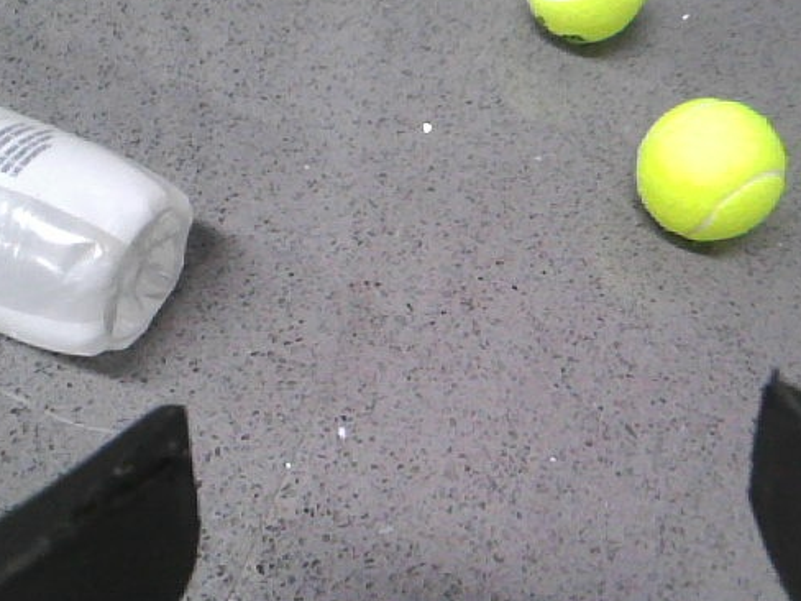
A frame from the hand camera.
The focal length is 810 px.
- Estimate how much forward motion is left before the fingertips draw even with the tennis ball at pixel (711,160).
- 25.0 cm
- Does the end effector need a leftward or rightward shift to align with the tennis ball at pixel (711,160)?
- right
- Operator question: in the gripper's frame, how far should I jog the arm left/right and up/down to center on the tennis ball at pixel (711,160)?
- right: 10.7 cm, then down: 2.5 cm
